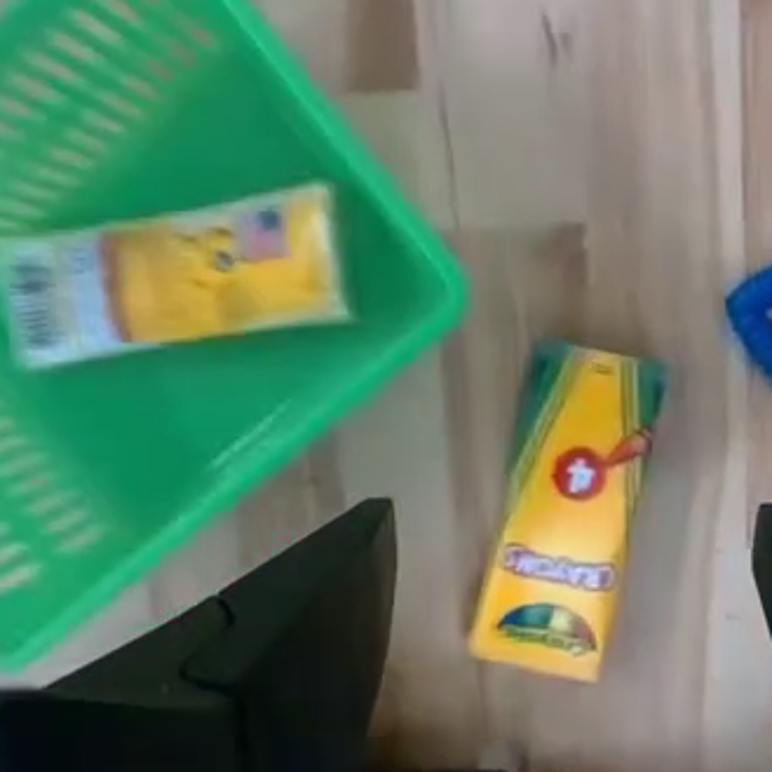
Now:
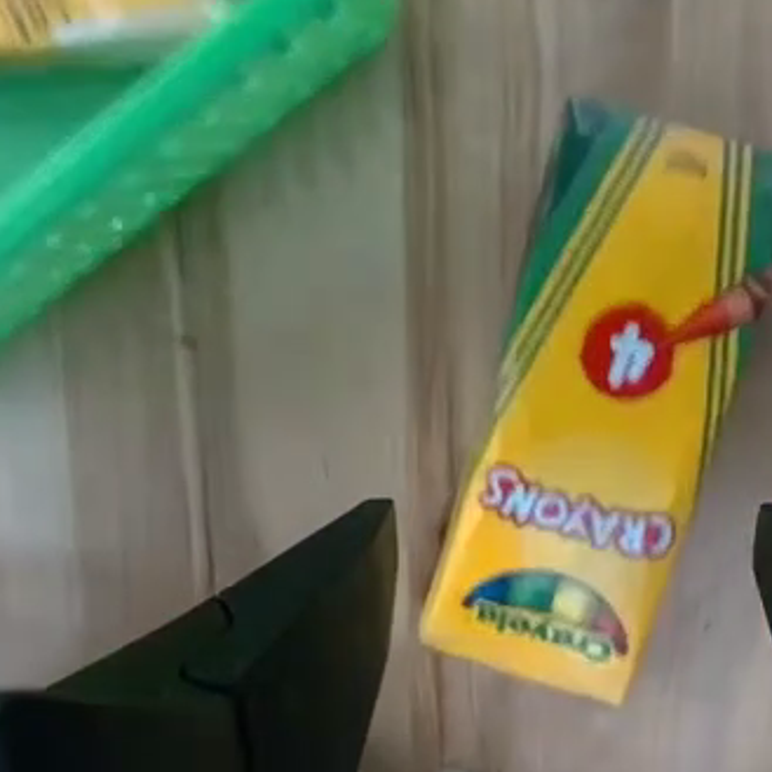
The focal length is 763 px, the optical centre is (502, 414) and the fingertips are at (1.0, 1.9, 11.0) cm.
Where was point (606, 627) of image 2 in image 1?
[582, 634]
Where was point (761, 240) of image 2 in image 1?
[646, 406]
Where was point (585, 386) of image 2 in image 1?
[557, 494]
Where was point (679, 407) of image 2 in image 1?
[611, 502]
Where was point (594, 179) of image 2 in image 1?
[551, 380]
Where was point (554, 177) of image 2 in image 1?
[530, 380]
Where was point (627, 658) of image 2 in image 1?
[596, 652]
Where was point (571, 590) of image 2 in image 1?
[560, 613]
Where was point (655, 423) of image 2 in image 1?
[599, 512]
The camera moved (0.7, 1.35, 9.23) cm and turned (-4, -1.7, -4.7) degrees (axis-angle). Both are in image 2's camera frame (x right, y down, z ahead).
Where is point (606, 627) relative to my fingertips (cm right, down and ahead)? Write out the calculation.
In image 1: (582, 634)
Lens distortion: small
Corrected for the turn = (582, 634) rotated by (4, 1.7, 4.7) degrees = (587, 585)
Shift in y = 585 − 627 = -42 px
Pixels from centre = 585 − 414 = 171 px
Depth = (focal length × move down − pixels from centre × move ahead) ÷ shift = (763 × 1.35 − 171 × 9.23) ÷ (-42) = (1030.05 − 1578.33) ÷ (-42) = -548.28 ÷ (-42) = 13.1 cm
Right of the camera = (x − centre x) × depth ÷ focal length = (606 − 502) × 13.1 ÷ 763 = 1.8 cm
Down from the camera = (y − centre y) × depth ÷ focal length = (627 − 414) × 13.1 ÷ 763 = 3.7 cm
From the fingertips = (right, down, depth) − fingertips = (1.8, 3.7, 13.1) − (1.0, 1.9, 11.0) = (0.8, 1.8, 2.1) cm
Between the fingers? no
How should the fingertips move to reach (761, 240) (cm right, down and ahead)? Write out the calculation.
In image 1: (646, 406)
Lens distortion: small
Corrected for the turn = (646, 406) rotated by (4, 1.7, 4.7) degrees = (672, 365)
Shift in y = 365 − 240 = 125 px
Pixels from centre = 365 − 414 = -49 px
Depth = (focal length × move down − pixels from centre × move ahead) ÷ shift = (763 × 1.35 − (-49) × 9.23) ÷ 125 = (1030.05 − (-452.27)) ÷ 125 = 1482.32 ÷ 125 = 11.9 cm
Right of the camera = (x − centre x) × depth ÷ focal length = (761 − 502) × 11.9 ÷ 763 = 4.0 cm
Down from the camera = (y − centre y) × depth ÷ focal length = (240 − 414) × 11.9 ÷ 763 = -2.7 cm
From the fingertips = (right, down, depth) − fingertips = (4.0, -2.7, 11.9) − (1.0, 1.9, 11.0) = (3.0, -4.6, 0.9) cm
Between the fingers? no
